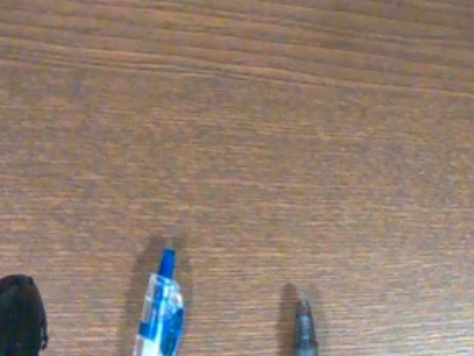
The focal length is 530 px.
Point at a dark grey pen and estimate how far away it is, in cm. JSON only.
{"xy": [305, 351], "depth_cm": 21.7}
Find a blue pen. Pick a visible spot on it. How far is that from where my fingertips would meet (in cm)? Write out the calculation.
Where the fingertips would meet: at (303, 303), depth ≈ 9.5 cm
Blue pen: at (159, 327), depth ≈ 20.3 cm
Ahead = object depth − fingertip depth = 20.3 − 9.5 = 10.8 cm
Right of the fingertips ≈ -5.6 cm
Down from the fingertips ≈ 4.8 cm
Straight-line distance = √(ahead² + right² + down²) = √(10.8² + (-5.6)² + 4.8²) = 13.1 cm
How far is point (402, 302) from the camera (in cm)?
23.3
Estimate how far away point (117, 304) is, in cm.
20.9
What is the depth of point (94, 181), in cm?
21.3
